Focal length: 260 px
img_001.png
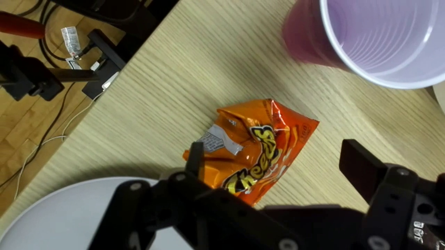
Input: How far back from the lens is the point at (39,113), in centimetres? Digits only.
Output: 91.5
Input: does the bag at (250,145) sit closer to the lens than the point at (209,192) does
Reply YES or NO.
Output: NO
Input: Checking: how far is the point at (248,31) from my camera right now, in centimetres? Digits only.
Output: 23.3
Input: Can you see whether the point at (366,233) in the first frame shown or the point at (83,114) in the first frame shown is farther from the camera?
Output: point at (83,114) in the first frame shown
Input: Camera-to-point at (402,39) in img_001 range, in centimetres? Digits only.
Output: 17.2
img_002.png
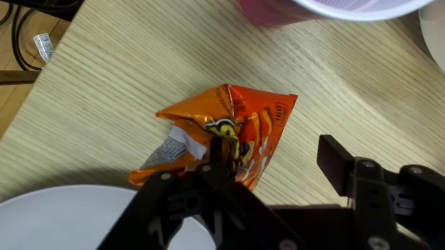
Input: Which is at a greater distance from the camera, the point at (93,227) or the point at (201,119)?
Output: point at (93,227)
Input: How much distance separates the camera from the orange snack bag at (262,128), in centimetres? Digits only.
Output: 16.8
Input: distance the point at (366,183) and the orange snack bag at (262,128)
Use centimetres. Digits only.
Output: 7.8
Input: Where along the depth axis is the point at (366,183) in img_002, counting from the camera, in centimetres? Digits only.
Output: 10.0
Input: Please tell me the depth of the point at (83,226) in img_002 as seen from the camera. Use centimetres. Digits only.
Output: 21.2
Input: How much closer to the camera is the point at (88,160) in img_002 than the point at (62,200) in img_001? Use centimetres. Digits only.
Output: 3.4
